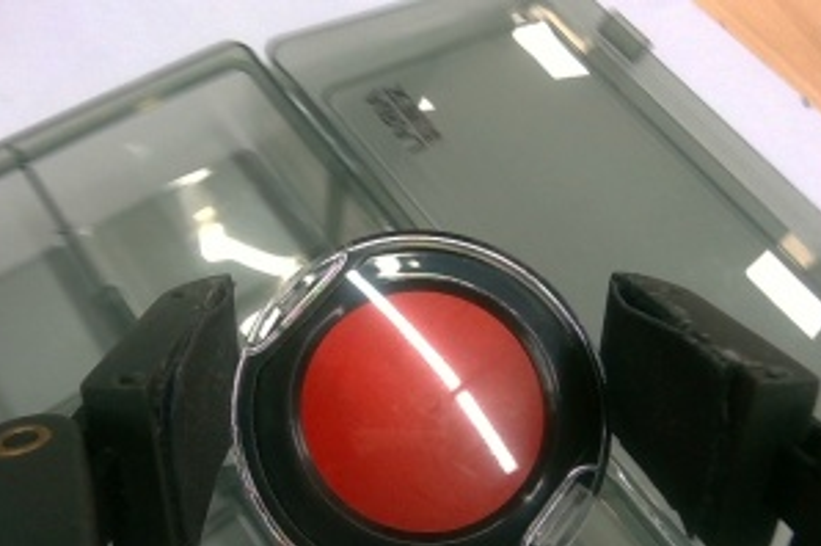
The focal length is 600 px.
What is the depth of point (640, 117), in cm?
22.1
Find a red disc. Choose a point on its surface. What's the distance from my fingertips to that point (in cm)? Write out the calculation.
Where the fingertips would meet: at (423, 365), depth ≈ 11.2 cm
Red disc: at (420, 392), depth ≈ 8.6 cm
Forward = object depth − fingertip depth = 8.6 − 11.2 = -2.6 cm
Right of the fingertips ≈ -0.3 cm
Down from the fingertips ≈ 0.2 cm
Distance = √(forward² + right² + down²) = √((-2.6)² + (-0.3)² + 0.2²) = 2.6 cm
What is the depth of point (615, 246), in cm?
19.8
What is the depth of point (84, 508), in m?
0.057
